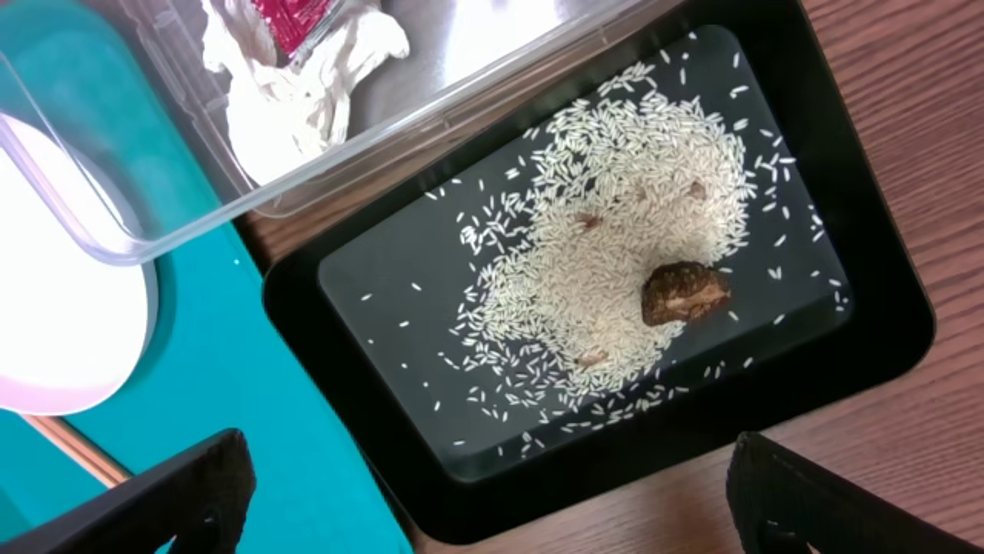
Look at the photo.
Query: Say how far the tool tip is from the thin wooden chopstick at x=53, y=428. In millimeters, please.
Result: 390 mm
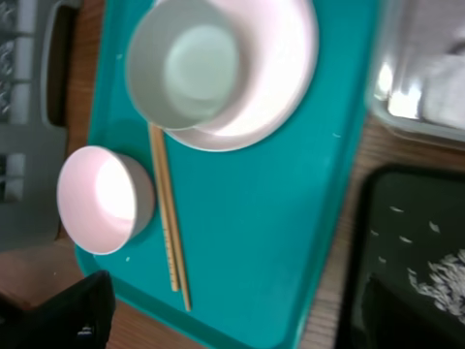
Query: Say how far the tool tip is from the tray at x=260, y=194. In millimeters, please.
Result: 223 mm
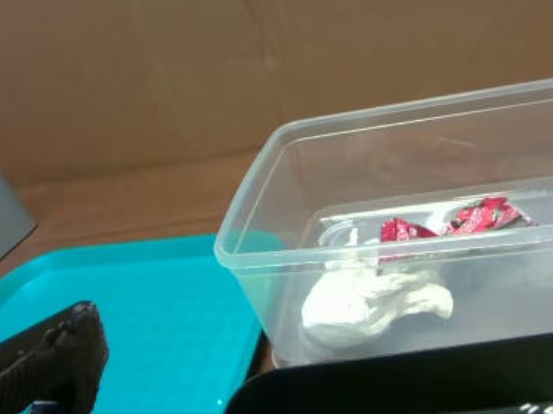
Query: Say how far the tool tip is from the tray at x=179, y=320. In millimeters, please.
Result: 329 mm
